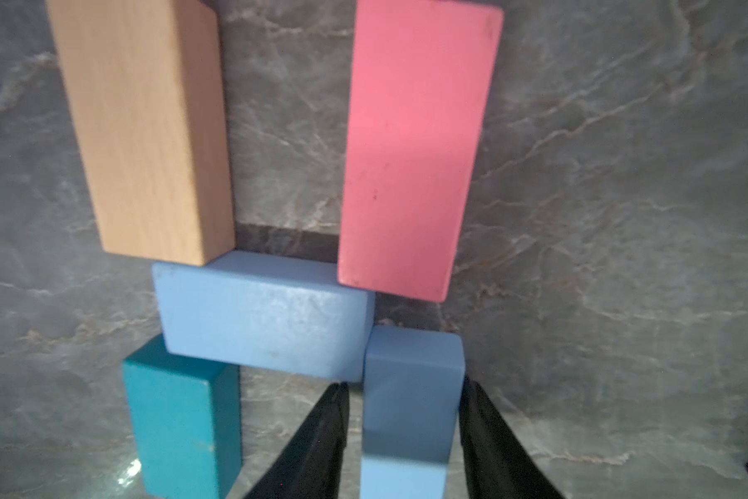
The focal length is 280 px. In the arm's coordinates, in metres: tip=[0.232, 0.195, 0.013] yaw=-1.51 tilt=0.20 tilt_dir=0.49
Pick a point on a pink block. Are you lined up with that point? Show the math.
Pink block: at (425, 44)
Spot straight below the gripper: (401, 403)
Error right in the picture ≈ 0.005 m
Error up in the picture ≈ 0.096 m
Picture right, in the arm's axes = (cos(yaw), sin(yaw)) = (cos(-1.51), sin(-1.51)) = (0.061, -0.998)
Picture up, in the arm's axes = (-sin(yaw), cos(yaw)) = (0.998, 0.061)
Move = error right · picture right + error up · picture up = 0.005 · (0.061, -0.998) + 0.096 · (0.998, 0.061) = (0.096, 0.001) m
New position = tip + move = (0.232, 0.195) + (0.096, 0.001) = (0.328, 0.196) m
Distance to move = √(0.096² + 0.001²) = 0.096 m
Lined up (within 0.02 m)? 0.096 ≥ 0.02, so no
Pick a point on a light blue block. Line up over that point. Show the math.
Light blue block: at (259, 310)
Spot straight below the gripper: (401, 403)
Error right in the picture ≈ -0.039 m
Error up in the picture ≈ 0.036 m
Picture right, in the arm's axes = (cos(yaw), sin(yaw)) = (cos(-1.51), sin(-1.51)) = (0.061, -0.998)
Picture up, in the arm's axes = (-sin(yaw), cos(yaw)) = (0.998, 0.061)
Move = error right · picture right + error up · picture up = -0.039 · (0.061, -0.998) + 0.036 · (0.998, 0.061) = (0.034, 0.041) m
New position = tip + move = (0.232, 0.195) + (0.034, 0.041) = (0.266, 0.236) m
Distance to move = √(0.034² + 0.041²) = 0.053 m
Lined up before the move (within 0.02 m)? 0.053 ≥ 0.02, so no
